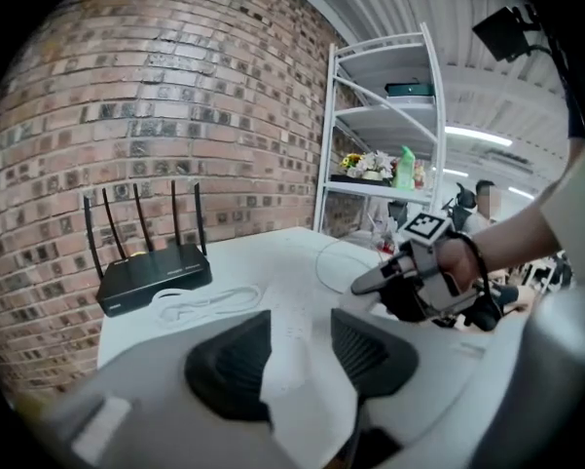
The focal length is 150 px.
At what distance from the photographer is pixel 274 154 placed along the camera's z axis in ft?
1.938

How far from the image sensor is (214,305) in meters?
0.222

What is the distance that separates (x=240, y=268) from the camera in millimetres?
370

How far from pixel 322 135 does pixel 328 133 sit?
63 millimetres

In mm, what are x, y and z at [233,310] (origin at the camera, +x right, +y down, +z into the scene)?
(-102, 130, 223)

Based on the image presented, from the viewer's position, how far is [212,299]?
22.7 cm

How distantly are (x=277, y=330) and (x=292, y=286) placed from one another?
0.120 metres

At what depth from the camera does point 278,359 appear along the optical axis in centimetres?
15.8

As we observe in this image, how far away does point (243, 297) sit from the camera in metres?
0.261

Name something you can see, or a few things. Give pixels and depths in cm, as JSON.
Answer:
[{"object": "strip", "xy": [294, 323], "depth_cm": 22.0}]

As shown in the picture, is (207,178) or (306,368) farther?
(207,178)

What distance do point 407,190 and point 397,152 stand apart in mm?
865

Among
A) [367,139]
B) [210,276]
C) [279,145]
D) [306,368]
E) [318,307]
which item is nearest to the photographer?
[306,368]

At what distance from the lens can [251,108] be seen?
455 mm

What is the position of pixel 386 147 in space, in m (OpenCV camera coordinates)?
(0.785, -0.733, 1.000)

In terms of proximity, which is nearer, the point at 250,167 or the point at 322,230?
the point at 250,167

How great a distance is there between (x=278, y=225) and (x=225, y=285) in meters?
0.458

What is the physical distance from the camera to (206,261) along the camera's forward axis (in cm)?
30.0
